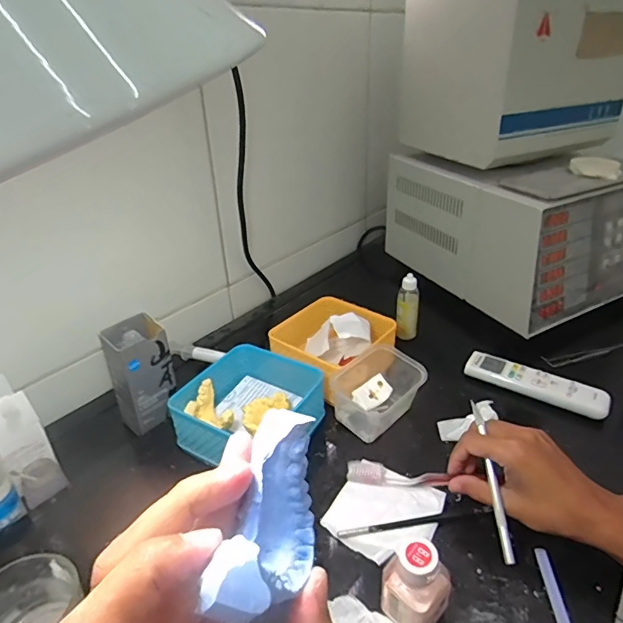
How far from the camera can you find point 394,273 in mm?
966

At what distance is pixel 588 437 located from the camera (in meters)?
0.553

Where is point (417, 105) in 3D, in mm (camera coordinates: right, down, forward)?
(168, -329, 720)

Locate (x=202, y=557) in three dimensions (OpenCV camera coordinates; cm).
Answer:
(-3.2, 7.2, 14.5)

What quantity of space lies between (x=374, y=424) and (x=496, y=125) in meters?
0.435

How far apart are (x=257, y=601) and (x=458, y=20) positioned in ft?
2.198

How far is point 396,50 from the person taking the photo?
2.618 ft

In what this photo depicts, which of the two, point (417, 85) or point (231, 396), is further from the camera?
point (417, 85)

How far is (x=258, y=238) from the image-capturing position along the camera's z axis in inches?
38.76

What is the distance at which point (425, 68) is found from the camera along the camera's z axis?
66.3cm

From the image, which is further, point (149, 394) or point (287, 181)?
point (287, 181)

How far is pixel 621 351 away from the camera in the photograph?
673mm

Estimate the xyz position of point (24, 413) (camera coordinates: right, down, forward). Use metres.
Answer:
(-0.287, 0.101, 0.497)

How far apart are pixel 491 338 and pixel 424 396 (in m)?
0.229

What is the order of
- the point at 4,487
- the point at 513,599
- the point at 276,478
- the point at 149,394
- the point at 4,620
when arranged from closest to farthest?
1. the point at 276,478
2. the point at 4,620
3. the point at 513,599
4. the point at 4,487
5. the point at 149,394

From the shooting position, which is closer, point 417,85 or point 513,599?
point 513,599

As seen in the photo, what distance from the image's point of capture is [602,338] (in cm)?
74.9

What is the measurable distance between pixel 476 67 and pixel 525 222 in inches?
8.64

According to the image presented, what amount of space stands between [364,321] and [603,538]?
1.131ft

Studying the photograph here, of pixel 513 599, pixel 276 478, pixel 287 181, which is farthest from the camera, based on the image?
pixel 287 181

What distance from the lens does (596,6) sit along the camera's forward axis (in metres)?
0.654

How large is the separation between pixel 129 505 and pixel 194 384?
0.170 m

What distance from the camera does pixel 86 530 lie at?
1.803 ft
